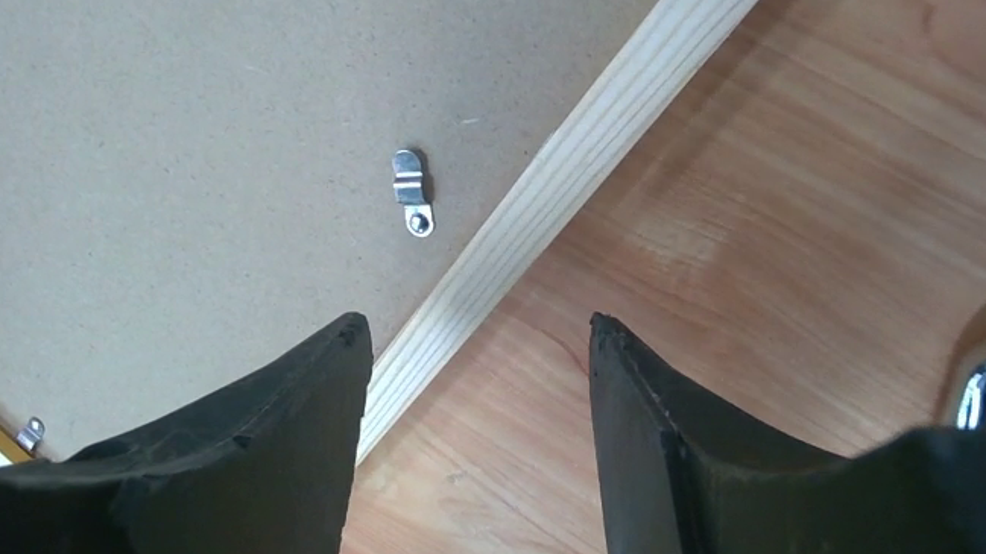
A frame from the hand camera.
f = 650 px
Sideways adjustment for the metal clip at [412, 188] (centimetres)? 1.7 centimetres to the left
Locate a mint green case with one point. not found
